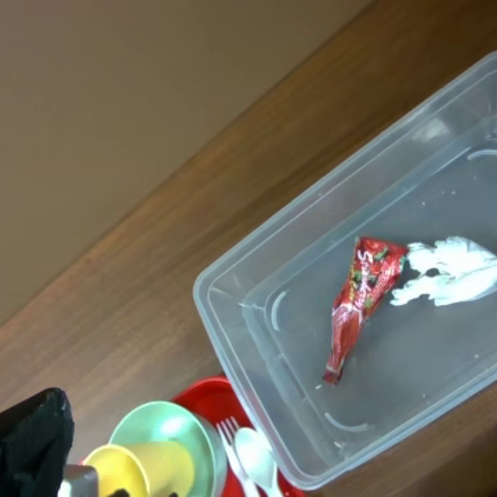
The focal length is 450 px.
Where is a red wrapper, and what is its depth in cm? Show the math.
Location: (359, 298)
Edge pixels: (333, 383), (384, 240)
Size in pixels = √((384 - 333)² + (383 - 240)²) = 152 px
Actual size ≈ 13.5 cm
Depth = focal length × actual size / size in pixels = 450 × 13.5 / 152 = 40.0 cm
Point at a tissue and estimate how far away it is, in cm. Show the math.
Location: (453, 271)
Edge pixels: (446, 239), (446, 305)
Size in pixels = 305 - 239 = 66 px
Actual size ≈ 5.5 cm
Depth = focal length × actual size / size in pixels = 450 × 5.5 / 66 = 37.5 cm
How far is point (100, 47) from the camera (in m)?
0.382
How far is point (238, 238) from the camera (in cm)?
49.0
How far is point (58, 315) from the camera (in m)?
0.550
